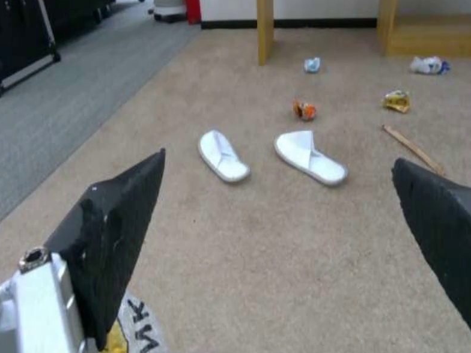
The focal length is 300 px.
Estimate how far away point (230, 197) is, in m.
0.817
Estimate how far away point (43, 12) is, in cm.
173.8
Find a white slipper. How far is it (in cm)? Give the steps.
Pixel: (294, 146)
Edges: (286, 133), (333, 185)
Size in pixels = √((333 - 286)² + (185 - 133)²) = 70 px
True size ≈ 22.0 cm
Distance = focal length · true size / size in pixels = 300 · 22.0 / 70 = 94.3 cm
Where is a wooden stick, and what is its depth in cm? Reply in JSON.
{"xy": [408, 143], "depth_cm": 93.0}
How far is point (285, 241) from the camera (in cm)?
69.5
